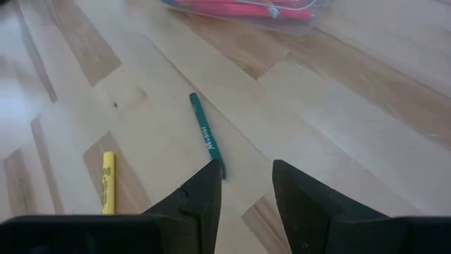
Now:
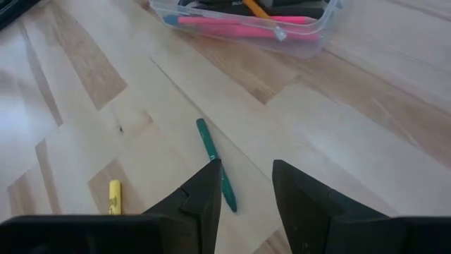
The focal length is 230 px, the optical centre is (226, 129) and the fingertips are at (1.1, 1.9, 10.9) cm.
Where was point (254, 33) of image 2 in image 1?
[248, 12]
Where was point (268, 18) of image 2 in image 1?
out of view
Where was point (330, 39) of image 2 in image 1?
[322, 18]
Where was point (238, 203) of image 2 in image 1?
[227, 170]
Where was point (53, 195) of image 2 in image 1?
[48, 169]
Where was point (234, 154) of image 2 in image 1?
[224, 125]
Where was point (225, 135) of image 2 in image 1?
[216, 108]
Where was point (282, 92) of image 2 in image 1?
[274, 69]
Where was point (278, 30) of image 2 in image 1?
[271, 7]
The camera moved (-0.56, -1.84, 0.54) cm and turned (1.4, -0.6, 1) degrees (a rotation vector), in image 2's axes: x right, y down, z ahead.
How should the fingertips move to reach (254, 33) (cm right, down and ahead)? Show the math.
In image 1: (248, 12)
Lens distortion: small
Corrected for the turn = (248, 12) rotated by (-1.4, 0.6, -1) degrees = (248, 18)
Parallax in y = 18 - 33 = -15 px
Pixels from centre = 18 - 129 = -111 px
Depth = (focal length × move down - pixels from centre × move ahead) / parallax = (230 × (-1.84) - (-111) × 0.54) / (-15) = (-423.2 - (-59.94)) / (-15) = -363.26 / (-15) = 24.2 cm
Right of the camera = (x - centre x) × depth / focal length = (254 - 226) × 24.2 / 230 = 2.9 cm
Down from the camera = (y - centre y) × depth / focal length = (33 - 129) × 24.2 / 230 = -10.1 cm
Offset = (right, down, depth) - fingertips = (2.9, -10.1, 24.2) - (1.1, 1.9, 10.9) = (1.8, -12.0, 13.3) cm
Between the fingers? no
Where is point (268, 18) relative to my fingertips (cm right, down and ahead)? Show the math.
In image 1: out of view, so can't triangulate
Estimated depth ≈ 23.1 cm
Right of the camera = (x - centre x) × depth / focal length = (268 - 226) × 23.1 / 230 = 4.2 cm
Down from the camera = (y - centre y) × depth / focal length = (18 - 129) × 23.1 / 230 = -11.1 cm
Offset = (right, down, depth) - fingertips = (4.2, -11.1, 23.1) - (1.1, 1.9, 10.9) = (3.1, -13.0, 12.2) cm
Between the fingers? no
